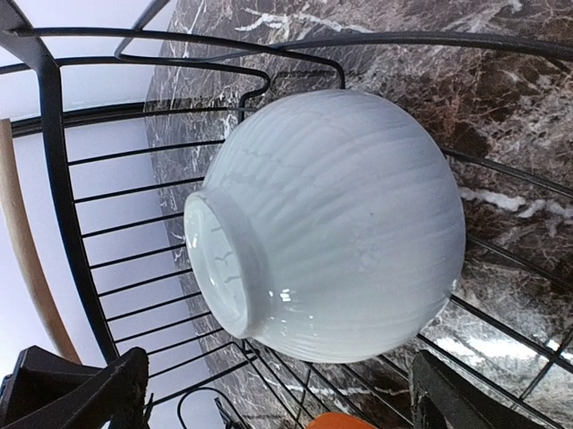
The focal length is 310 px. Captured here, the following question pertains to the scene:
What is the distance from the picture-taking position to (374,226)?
0.078 metres

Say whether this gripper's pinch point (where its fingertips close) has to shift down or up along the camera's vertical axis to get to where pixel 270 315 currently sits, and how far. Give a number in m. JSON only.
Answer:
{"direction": "up", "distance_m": 0.022}

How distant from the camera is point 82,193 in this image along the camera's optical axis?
0.582m

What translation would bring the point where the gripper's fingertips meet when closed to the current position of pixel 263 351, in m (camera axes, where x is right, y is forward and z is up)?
(-0.016, 0.218, -0.097)

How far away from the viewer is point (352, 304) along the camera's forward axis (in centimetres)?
8.1

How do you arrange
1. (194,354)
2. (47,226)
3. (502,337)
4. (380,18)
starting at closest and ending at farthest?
(502,337)
(380,18)
(47,226)
(194,354)

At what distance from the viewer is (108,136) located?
630 millimetres

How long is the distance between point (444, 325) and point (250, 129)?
0.125 meters

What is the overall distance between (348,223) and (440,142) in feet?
0.231

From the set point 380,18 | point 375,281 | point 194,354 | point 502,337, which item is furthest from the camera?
point 194,354

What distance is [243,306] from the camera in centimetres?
8.8

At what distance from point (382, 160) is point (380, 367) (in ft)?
0.476

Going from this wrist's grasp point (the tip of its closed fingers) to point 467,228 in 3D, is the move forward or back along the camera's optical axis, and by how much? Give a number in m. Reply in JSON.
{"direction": "forward", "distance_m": 0.018}

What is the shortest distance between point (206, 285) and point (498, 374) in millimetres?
137

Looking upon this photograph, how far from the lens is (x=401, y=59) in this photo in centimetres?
11.9

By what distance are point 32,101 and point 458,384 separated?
742 mm

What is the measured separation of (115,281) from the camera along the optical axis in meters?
0.587

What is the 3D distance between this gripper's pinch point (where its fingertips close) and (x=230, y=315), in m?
0.025

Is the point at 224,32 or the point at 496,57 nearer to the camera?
the point at 496,57

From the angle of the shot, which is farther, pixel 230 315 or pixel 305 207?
pixel 230 315

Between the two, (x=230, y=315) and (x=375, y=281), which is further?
(x=230, y=315)

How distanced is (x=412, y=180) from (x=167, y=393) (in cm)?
71.5

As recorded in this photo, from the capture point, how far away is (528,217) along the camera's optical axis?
0.288 ft

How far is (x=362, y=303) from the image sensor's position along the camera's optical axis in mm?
81

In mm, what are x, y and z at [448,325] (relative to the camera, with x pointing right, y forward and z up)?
(82, 125, -53)

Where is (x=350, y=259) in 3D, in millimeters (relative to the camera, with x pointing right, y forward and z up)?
(19, 79, -12)

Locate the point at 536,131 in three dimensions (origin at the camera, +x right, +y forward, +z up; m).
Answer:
(0.092, 0.079, 0.030)
